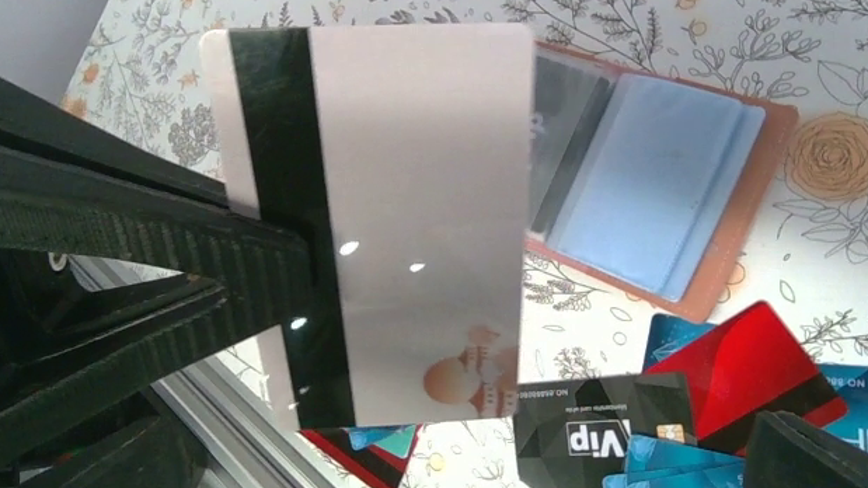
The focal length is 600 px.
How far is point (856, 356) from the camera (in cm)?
23.9
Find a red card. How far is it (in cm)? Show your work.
Position in the image: (752, 372)
Edge pixels: (695, 428), (803, 350)
Apparent size = sqrt((803 - 695)^2 + (428 - 350)^2) = 133 px
True size: about 5.5 cm
Depth = focal length * true size / apparent size = 600 * 5.5 / 133 = 24.8 cm
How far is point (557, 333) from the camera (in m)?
0.30
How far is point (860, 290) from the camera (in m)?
0.24
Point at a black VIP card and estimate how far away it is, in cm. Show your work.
Position in the image: (578, 417)
Edge pixels: (516, 445), (693, 431)
Apparent size = sqrt((693 - 516)^2 + (445 - 431)^2) = 178 px
True size: about 8.3 cm
Depth = focal length * true size / apparent size = 600 * 8.3 / 178 = 28.0 cm
